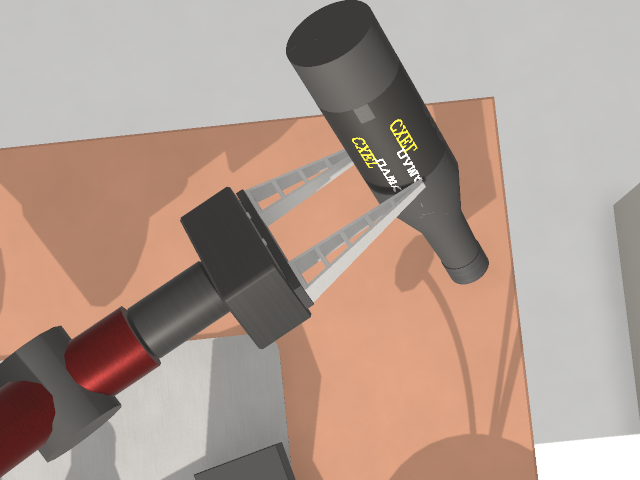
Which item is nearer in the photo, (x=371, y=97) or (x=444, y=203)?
(x=371, y=97)

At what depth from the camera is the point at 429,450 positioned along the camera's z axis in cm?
109.8

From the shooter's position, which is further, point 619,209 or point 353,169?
point 619,209

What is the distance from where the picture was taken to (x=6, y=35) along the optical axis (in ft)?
6.614

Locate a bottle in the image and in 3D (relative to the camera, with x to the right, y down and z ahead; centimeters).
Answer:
(385, 126), at (4.1, -7.2, 95.3)

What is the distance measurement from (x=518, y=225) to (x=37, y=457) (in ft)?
3.261

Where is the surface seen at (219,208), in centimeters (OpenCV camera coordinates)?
(-6.8, -2.1, 101.9)

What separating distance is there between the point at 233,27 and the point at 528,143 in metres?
0.419

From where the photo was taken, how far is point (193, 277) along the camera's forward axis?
99.6 centimetres

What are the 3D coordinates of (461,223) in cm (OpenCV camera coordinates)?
(9.8, -1.1, 104.1)

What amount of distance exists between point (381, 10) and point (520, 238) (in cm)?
35.4

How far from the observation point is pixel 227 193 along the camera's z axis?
1.026 metres

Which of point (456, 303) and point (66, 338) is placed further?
point (456, 303)

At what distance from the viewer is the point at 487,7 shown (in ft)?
6.557

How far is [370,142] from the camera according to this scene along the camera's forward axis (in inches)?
37.82

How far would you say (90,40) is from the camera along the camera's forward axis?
201.1cm

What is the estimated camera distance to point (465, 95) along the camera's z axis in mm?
1986

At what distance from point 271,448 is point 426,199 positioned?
201 millimetres
